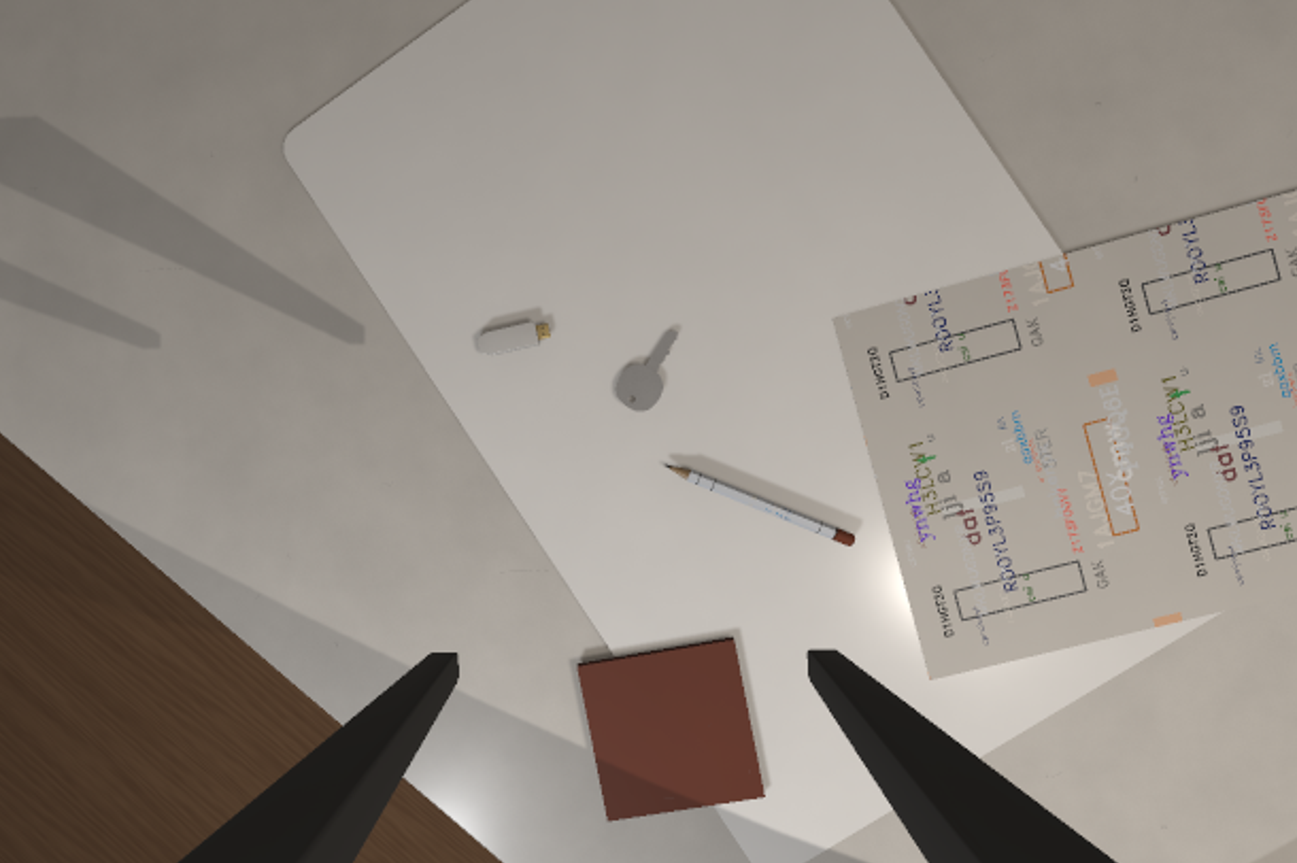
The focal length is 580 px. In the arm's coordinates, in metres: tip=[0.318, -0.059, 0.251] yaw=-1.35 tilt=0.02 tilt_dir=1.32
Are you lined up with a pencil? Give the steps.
Pencil: at (766, 504)
Spot straight below the gripper: (635, 514)
Gap right in the picture ≈ 0.073 m
Gap up in the picture ≈ 0.005 m
Picture right, in the arm's axes = (cos(yaw), sin(yaw)) = (cos(-1.35), sin(-1.35)) = (0.219, -0.976)
Picture up, in the arm's axes = (-sin(yaw), cos(yaw)) = (0.976, 0.219)
Move = gap right × picture right + gap up × picture up = 0.073 × (0.219, -0.976) + 0.005 × (0.976, 0.219) = (0.021, -0.070) m
Goal = tip + move = (0.318, -0.059) + (0.021, -0.070) = (0.339, -0.129) m
Distance to move = √(0.021² + (-0.070)²) = 0.073 m
Lined up (within 0.02 m)? 0.073 ≥ 0.02, so no
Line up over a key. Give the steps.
Key: at (645, 379)
Spot straight below the gripper: (635, 514)
Gap right in the picture ≈ 0.008 m
Gap up in the picture ≈ 0.077 m
Picture right, in the arm's axes = (cos(yaw), sin(yaw)) = (cos(-1.35), sin(-1.35)) = (0.219, -0.976)
Picture up, in the arm's axes = (-sin(yaw), cos(yaw)) = (0.976, 0.219)
Move = gap right × picture right + gap up × picture up = 0.008 × (0.219, -0.976) + 0.077 × (0.976, 0.219) = (0.077, 0.009) m
Goal = tip + move = (0.318, -0.059) + (0.077, 0.009) = (0.395, -0.050) m
Distance to move = √(0.077² + 0.009²) = 0.078 m
Already lined up (within 0.02 m)? 0.078 ≥ 0.02, so no
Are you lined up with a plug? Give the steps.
Plug: at (513, 339)
Spot straight below the gripper: (635, 514)
Gap right in the picture ≈ -0.066 m
Gap up in the picture ≈ 0.102 m
Picture right, in the arm's axes = (cos(yaw), sin(yaw)) = (cos(-1.35), sin(-1.35)) = (0.219, -0.976)
Picture up, in the arm's axes = (-sin(yaw), cos(yaw)) = (0.976, 0.219)
Move = gap right × picture right + gap up × picture up = -0.066 × (0.219, -0.976) + 0.102 × (0.976, 0.219) = (0.085, 0.087) m
Goal = tip + move = (0.318, -0.059) + (0.085, 0.087) = (0.403, 0.028) m
Distance to move = √(0.085² + 0.087²) = 0.122 m
Lined up (within 0.02 m)? 0.122 ≥ 0.02, so no
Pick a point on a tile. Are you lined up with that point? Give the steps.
Tile: at (670, 730)
Spot straight below the gripper: (635, 514)
Gap right in the picture ≈ 0.018 m
Gap up in the picture ≈ -0.123 m
Picture right, in the arm's axes = (cos(yaw), sin(yaw)) = (cos(-1.35), sin(-1.35)) = (0.219, -0.976)
Picture up, in the arm's axes = (-sin(yaw), cos(yaw)) = (0.976, 0.219)
Move = gap right × picture right + gap up × picture up = 0.018 × (0.219, -0.976) + (-0.123) × (0.976, 0.219) = (-0.116, -0.045) m
Goal = tip + move = (0.318, -0.059) + (-0.116, -0.045) = (0.202, -0.104) m
Distance to move = √((-0.116)² + (-0.045)²) = 0.124 m
Lined up (within 0.02 m)? 0.124 ≥ 0.02, so no
